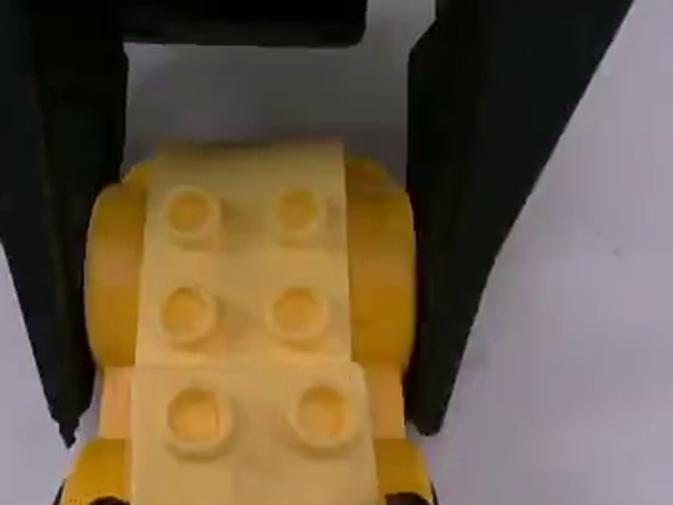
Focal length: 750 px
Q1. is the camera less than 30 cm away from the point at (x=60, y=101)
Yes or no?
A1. Yes

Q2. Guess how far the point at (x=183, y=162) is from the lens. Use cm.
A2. 11.6

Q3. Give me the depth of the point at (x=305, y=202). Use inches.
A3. 4.5

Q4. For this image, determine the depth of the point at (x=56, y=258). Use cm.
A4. 11.1

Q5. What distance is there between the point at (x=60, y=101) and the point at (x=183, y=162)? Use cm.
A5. 2.1

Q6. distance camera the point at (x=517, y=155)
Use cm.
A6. 10.8

